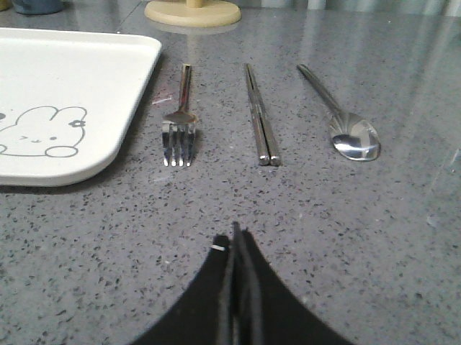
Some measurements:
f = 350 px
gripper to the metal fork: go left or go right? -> left
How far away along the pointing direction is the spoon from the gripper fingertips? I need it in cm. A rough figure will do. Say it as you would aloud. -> nineteen centimetres
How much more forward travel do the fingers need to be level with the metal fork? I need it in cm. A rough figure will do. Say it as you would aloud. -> fourteen centimetres
